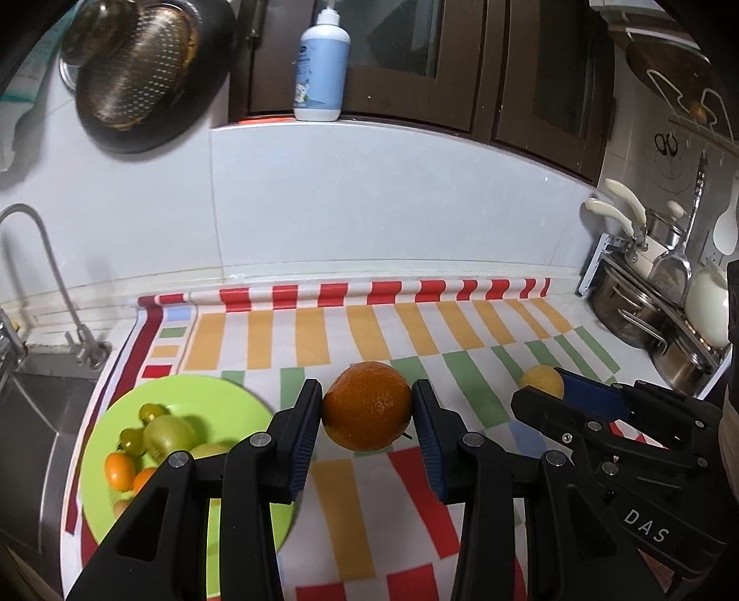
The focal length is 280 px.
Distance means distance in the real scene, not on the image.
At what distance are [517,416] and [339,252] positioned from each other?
31.4cm

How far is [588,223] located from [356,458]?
2.026 ft

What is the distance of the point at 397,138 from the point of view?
30.0cm

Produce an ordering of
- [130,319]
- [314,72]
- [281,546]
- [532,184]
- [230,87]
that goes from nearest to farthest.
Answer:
[281,546]
[314,72]
[230,87]
[130,319]
[532,184]

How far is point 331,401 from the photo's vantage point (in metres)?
0.108

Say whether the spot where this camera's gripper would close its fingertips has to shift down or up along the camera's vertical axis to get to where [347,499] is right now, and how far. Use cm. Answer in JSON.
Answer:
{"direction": "down", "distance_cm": 11.6}

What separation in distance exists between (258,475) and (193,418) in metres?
0.224

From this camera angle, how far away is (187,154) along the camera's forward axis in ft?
0.813

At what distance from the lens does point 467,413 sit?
0.277 metres

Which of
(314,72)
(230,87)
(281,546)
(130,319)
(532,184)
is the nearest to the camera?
(281,546)

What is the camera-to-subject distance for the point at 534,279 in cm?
47.0

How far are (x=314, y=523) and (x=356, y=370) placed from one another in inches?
6.16

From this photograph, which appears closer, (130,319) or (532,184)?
(130,319)

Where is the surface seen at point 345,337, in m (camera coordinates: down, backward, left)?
(0.029, -0.355, 0.026)

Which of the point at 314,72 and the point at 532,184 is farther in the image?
the point at 532,184

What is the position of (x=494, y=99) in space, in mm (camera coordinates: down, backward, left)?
(-352, -331, -210)

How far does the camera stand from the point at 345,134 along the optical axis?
0.285m

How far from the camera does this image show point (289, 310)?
38.7cm

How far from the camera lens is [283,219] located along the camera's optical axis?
0.334 m

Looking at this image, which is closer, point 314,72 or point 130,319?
point 314,72

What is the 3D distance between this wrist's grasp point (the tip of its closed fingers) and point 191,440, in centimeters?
16.5

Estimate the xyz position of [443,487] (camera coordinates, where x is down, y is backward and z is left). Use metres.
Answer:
(0.047, -0.065, -0.021)

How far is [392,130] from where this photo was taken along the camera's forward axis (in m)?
0.292

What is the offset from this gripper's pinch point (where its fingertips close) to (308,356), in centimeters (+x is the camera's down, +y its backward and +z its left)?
(1.4, -19.3, 6.7)

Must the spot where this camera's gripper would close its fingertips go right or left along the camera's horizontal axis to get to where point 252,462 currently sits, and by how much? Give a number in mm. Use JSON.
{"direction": "left", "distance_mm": 30}

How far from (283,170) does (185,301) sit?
0.216 metres

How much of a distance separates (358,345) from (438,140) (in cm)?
28.4
